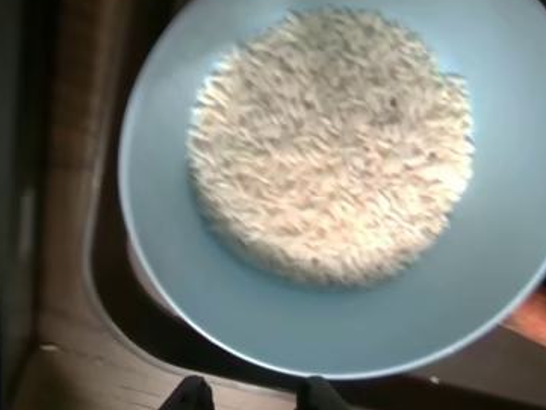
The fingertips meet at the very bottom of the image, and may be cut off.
<question>Gripper aimed at the pale blue bowl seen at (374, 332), within 2 centimetres? Yes or no?</question>
<answer>no</answer>
<question>What advance is still needed to bring the fingertips level with the pale blue bowl in cm? Round it.</question>
<answer>around 6 centimetres</answer>
